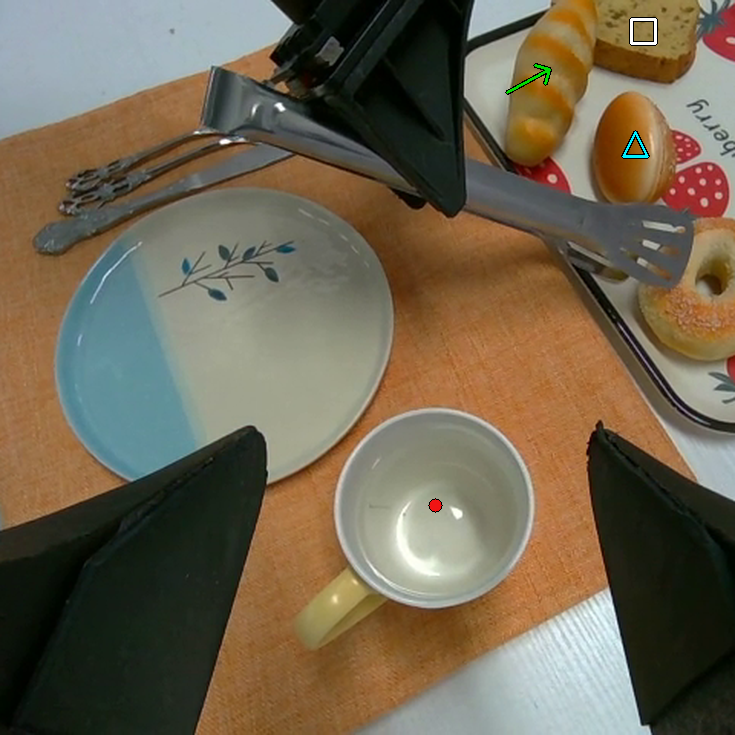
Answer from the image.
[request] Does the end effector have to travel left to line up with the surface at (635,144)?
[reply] nope
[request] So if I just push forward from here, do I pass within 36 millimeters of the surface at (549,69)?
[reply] nope
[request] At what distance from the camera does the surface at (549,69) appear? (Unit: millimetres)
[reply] around 393 millimeters
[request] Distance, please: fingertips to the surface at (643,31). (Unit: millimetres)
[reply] around 431 millimeters
